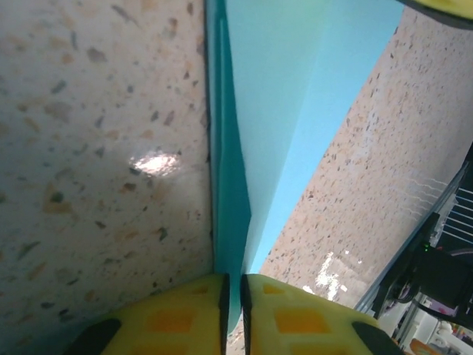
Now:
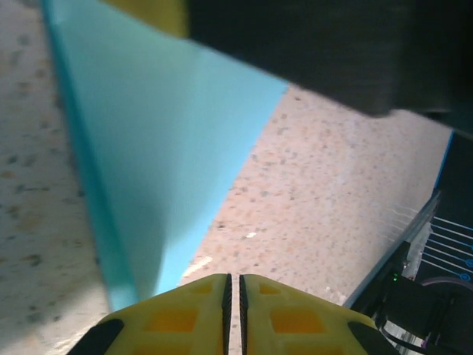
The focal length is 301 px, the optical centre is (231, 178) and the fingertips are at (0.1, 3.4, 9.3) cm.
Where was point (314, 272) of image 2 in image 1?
[367, 243]
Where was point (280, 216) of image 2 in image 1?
[355, 185]
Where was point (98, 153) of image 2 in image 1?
[228, 112]
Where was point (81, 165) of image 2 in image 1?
[212, 125]
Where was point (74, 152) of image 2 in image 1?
[208, 109]
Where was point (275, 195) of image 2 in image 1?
[355, 164]
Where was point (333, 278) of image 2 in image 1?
[378, 249]
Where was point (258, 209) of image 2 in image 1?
[340, 178]
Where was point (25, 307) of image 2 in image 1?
[149, 284]
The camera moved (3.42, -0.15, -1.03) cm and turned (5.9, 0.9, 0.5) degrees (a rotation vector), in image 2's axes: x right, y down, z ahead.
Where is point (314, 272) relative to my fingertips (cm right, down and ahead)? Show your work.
In image 1: (367, 243)
Lens distortion: small
With the camera's turn undone = (367, 243) rotated by (-5.9, -0.9, -0.5) degrees = (366, 274)
Shift in x = 366 - 314 = 52 px
Pixels from centre = 366 - 231 = 135 px
Depth = (focal length · move right - pixels from centre · move ahead) / shift = (301 · 3.42 - 135 · (-1.03)) / 52 = (1029.42 - (-139.05)) / 52 = 1168.47 / 52 = 22.5 cm
Right of the camera = (x - centre x) · depth / focal length = (314 - 231) · 22.5 / 301 = 6.2 cm
Down from the camera = (y - centre y) · depth / focal length = (272 - 178) · 22.5 / 301 = 7.0 cm
From the fingertips = (right, down, depth) - fingertips = (6.2, 7.0, 22.5) - (0.1, 3.4, 9.3) = (6.1, 3.6, 13.2) cm
Would closing now pinch that exact spot? no
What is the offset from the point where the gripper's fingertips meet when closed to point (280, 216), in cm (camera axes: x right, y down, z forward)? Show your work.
In image 1: (355, 185)
Lens distortion: small
With the camera's turn undone = (355, 185) rotated by (-5.9, -0.9, -0.5) degrees = (351, 215)
Shift in x = 351 - 280 = 71 px
Pixels from centre = 351 - 231 = 120 px
Depth = (focal length · move right - pixels from centre · move ahead) / shift = (301 · 3.42 - 120 · (-1.03)) / 71 = (1029.42 - (-123.6)) / 71 = 1153.02 / 71 = 16.2 cm
Right of the camera = (x - centre x) · depth / focal length = (280 - 231) · 16.2 / 301 = 2.6 cm
Down from the camera = (y - centre y) · depth / focal length = (216 - 178) · 16.2 / 301 = 2.0 cm
From the fingertips = (right, down, depth) - fingertips = (2.6, 2.0, 16.2) - (0.1, 3.4, 9.3) = (2.5, -1.4, 6.9) cm
Would closing now pinch that exact spot? no
